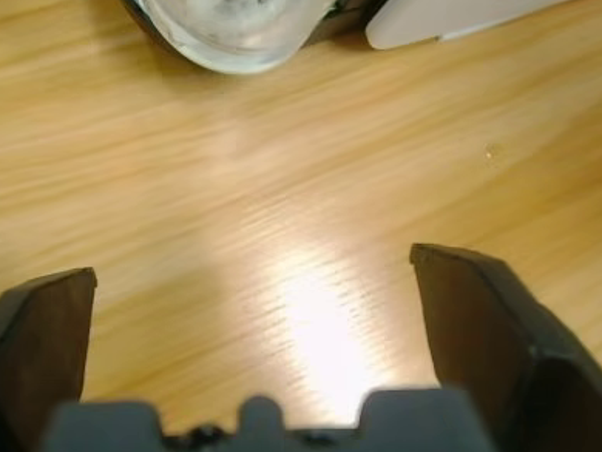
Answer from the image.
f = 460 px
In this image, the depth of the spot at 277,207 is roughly 7.8 inches.
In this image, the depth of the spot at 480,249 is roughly 9.2 inches.
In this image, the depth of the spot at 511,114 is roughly 9.9 inches.
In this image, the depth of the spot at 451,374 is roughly 4.2 inches.
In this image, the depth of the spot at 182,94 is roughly 7.5 inches.
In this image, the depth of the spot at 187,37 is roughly 6.1 inches.
